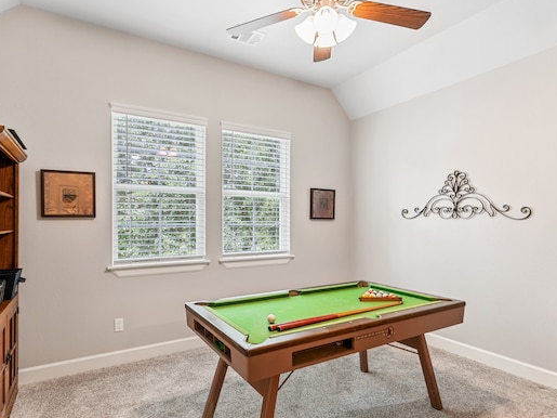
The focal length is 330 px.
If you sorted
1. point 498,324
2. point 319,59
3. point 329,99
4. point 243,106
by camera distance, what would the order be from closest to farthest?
1. point 319,59
2. point 498,324
3. point 243,106
4. point 329,99

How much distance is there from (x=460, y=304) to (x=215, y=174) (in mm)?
2463

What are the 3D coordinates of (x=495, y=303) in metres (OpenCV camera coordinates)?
(1.95, 0.85, 3.01)

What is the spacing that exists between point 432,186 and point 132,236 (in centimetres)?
309

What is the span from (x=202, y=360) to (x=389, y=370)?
1.68m

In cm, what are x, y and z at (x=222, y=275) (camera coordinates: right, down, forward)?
(-60, 71, 349)

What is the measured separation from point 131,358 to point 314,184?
2.77 metres

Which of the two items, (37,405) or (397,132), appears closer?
(37,405)

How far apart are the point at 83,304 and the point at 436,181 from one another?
360 centimetres

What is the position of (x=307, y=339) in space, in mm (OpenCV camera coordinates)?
(136, 613, 1545)

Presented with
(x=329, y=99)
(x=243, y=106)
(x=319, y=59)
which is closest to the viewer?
(x=319, y=59)

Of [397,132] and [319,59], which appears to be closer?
[319,59]

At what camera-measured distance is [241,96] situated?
3.66 meters

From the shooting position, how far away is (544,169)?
2739mm

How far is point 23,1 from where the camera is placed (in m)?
2.55

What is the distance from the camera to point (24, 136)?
259 centimetres

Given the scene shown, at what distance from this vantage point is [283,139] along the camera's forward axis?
3.98 metres

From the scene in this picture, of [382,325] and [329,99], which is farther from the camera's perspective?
[329,99]

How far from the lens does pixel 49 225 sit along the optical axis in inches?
105

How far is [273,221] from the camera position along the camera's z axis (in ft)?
13.0

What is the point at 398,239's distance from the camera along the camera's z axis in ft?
12.9

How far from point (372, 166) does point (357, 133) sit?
1.73 feet

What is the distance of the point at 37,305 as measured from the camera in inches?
103
